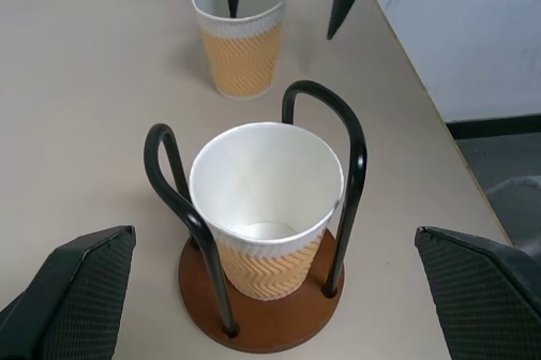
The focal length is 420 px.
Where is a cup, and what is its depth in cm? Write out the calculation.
Pixel: (243, 44)
Edge pixels: (203, 44), (281, 24)
Size in pixels = √((281 - 203)² + (44 - 24)²) = 81 px
Physical size ≈ 6.2 cm
Depth = focal length · physical size / size in pixels = 420 · 6.2 / 81 = 32.1 cm
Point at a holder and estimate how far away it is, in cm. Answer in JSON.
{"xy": [245, 324], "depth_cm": 24.9}
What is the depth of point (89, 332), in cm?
7.7
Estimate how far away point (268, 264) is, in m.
0.201
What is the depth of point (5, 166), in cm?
35.2
